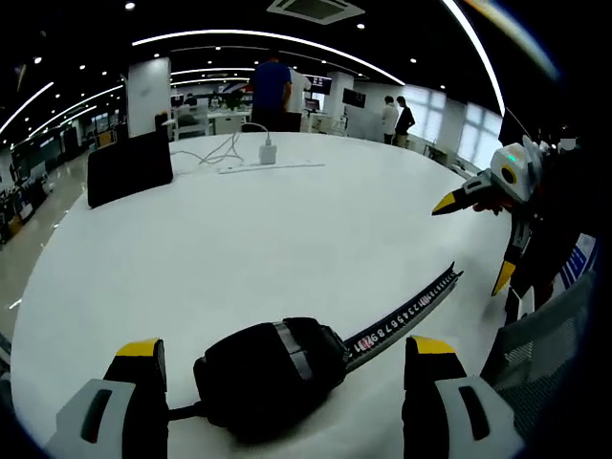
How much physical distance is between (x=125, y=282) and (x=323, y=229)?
275 millimetres

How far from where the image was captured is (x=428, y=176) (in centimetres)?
74.3

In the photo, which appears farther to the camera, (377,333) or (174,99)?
(174,99)

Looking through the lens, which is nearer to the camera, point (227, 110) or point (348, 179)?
point (348, 179)

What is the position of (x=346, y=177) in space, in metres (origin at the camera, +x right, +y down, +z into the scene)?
(0.134, -0.165, 0.499)

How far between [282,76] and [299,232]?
6.975ft

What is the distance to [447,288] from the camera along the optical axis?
0.215 m

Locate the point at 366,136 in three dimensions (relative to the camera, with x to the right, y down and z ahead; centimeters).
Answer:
(63.8, -93.0, 156.1)

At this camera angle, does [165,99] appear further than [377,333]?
Yes

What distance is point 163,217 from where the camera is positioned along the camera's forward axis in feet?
0.910

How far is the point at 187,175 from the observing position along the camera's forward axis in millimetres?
420

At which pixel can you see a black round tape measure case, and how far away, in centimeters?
[273, 378], 6.5 centimeters

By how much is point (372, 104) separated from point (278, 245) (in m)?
6.533

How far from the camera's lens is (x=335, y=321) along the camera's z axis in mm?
179

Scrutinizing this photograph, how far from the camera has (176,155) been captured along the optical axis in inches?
21.98

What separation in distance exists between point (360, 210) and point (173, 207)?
33.4cm

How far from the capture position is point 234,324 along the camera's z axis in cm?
16.5

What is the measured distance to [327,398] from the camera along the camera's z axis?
121mm
